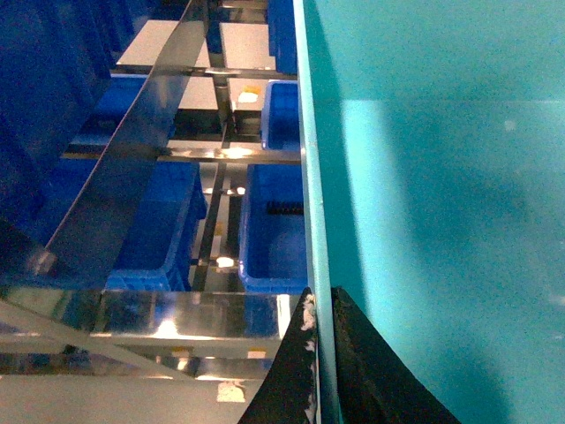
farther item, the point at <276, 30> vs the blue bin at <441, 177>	the point at <276, 30>
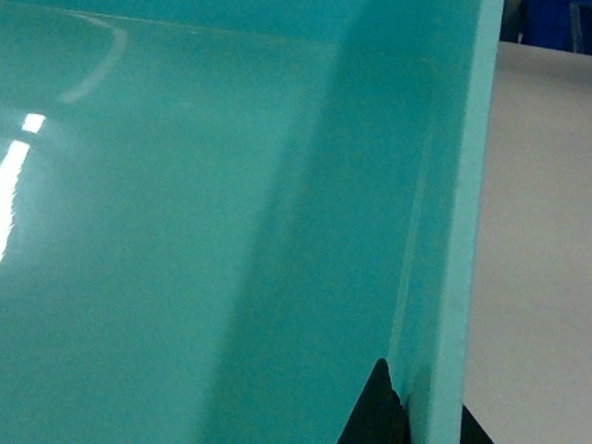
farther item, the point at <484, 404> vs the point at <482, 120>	the point at <484, 404>
